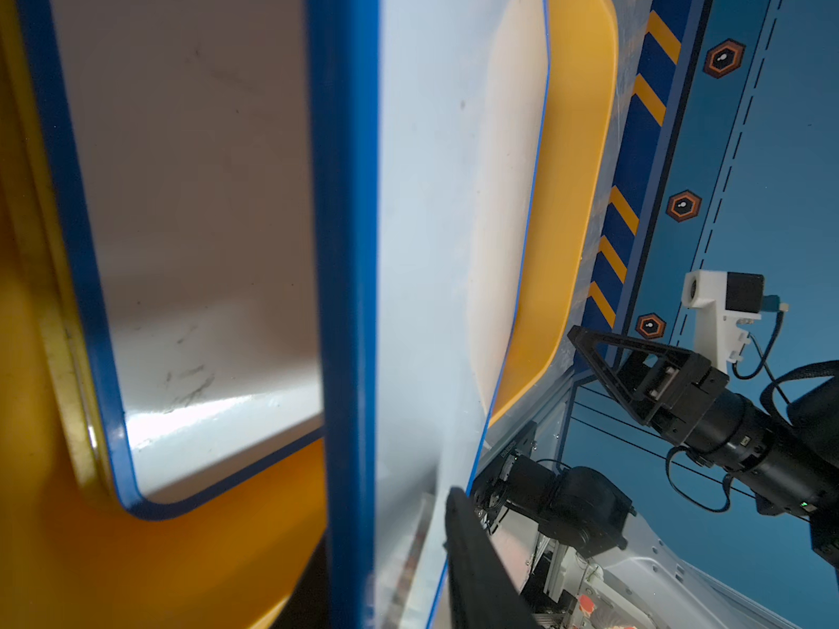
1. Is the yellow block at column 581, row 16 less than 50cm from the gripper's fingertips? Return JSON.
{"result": true}
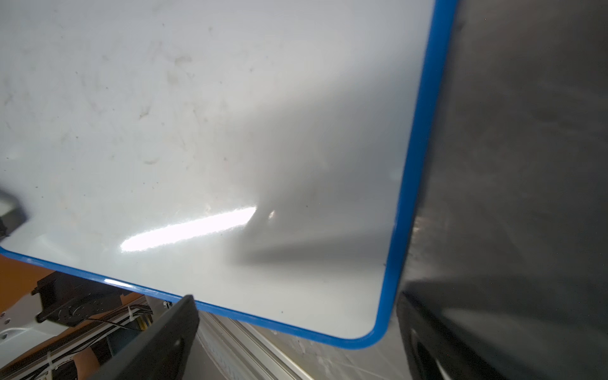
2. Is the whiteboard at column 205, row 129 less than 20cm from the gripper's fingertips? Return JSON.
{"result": true}
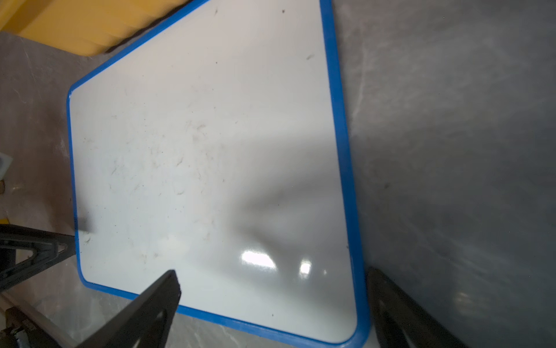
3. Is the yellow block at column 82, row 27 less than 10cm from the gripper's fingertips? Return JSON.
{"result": false}
